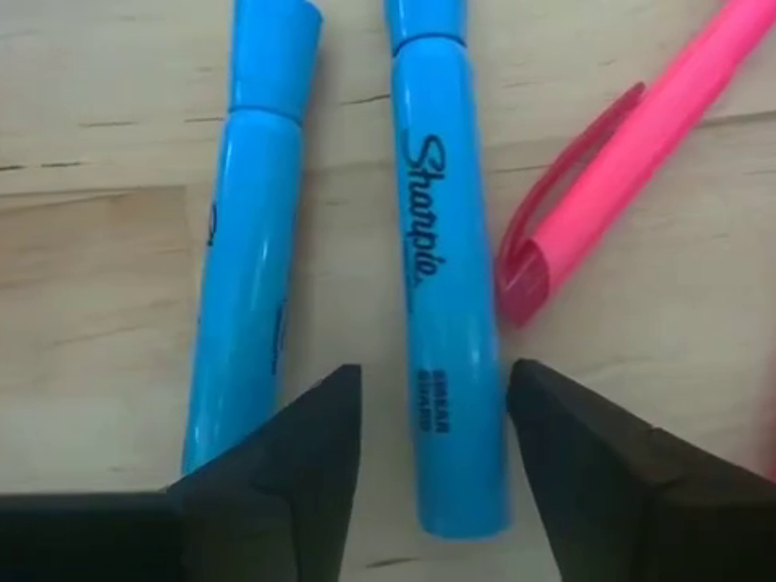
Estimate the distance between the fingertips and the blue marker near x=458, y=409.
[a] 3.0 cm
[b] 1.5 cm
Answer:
b
